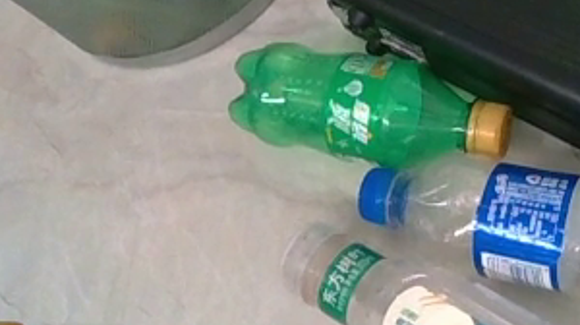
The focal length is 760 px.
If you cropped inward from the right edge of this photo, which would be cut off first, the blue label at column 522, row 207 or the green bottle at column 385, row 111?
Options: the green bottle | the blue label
the blue label
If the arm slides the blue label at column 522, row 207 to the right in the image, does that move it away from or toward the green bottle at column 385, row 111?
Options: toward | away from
away from
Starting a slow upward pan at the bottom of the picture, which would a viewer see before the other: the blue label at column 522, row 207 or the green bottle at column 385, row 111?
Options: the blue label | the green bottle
the blue label
